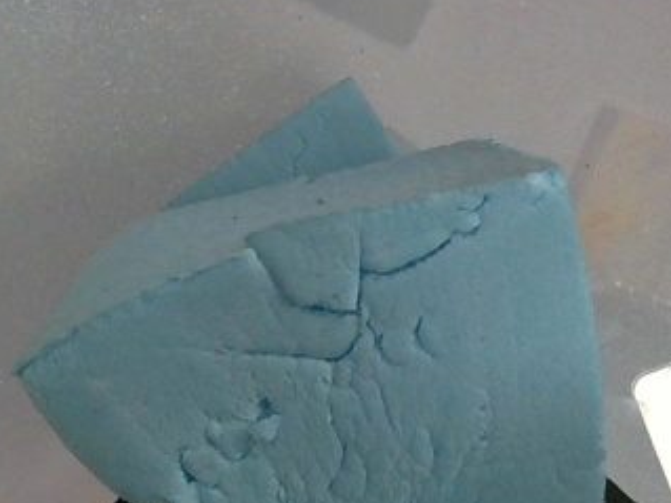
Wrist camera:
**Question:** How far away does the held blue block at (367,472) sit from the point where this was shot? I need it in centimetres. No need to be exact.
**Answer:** 8 cm

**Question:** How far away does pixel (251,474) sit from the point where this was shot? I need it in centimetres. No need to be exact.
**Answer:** 8 cm

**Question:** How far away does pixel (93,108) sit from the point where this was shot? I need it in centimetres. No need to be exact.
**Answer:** 22 cm

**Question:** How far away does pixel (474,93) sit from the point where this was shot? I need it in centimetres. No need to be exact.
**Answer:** 21 cm

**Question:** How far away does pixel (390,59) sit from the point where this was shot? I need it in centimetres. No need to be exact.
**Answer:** 22 cm

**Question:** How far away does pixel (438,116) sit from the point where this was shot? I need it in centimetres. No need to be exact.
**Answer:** 22 cm

